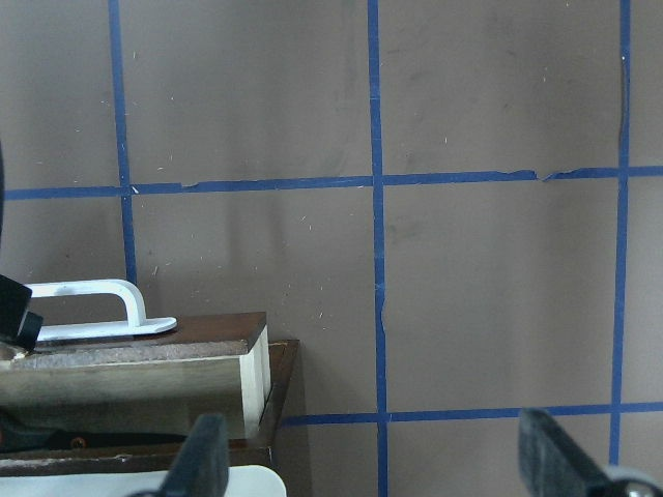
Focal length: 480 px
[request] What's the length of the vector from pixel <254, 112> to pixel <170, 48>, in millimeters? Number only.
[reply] 97
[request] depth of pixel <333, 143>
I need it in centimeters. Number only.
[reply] 45.9
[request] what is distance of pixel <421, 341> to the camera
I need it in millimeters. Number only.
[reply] 480
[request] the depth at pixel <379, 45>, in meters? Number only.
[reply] 0.450
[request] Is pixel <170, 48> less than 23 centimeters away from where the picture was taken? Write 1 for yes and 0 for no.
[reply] 0
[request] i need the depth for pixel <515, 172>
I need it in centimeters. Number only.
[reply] 46.3
